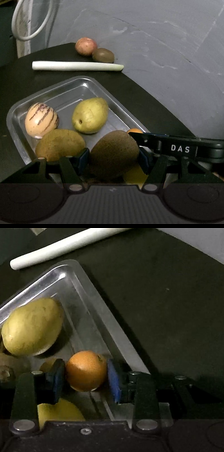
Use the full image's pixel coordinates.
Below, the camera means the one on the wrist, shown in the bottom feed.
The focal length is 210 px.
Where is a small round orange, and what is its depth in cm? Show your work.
Pixel: (87, 370)
Opposite edges: (85, 350), (87, 391)
Size in the image = √((87 − 85)² + (391 − 350)²) = 41 px
Real size ≈ 2.9 cm
Depth = focal length × real size / size in the image = 210 × 2.9 / 41 = 14.9 cm
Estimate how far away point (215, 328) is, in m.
0.151
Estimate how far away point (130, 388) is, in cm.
9.9
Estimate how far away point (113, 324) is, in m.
0.185
